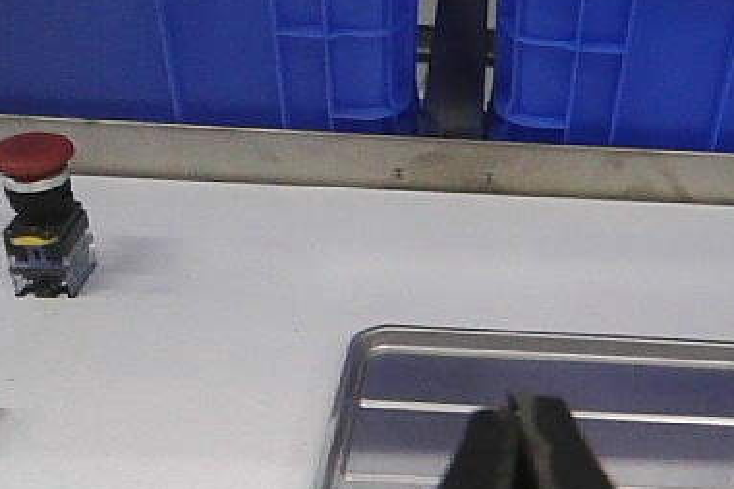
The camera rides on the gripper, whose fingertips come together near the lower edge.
the red button @ (43,213) axial distance ahead of gripper - 33.3 cm
the red button @ (43,213) sideways correction - left by 22.6 cm
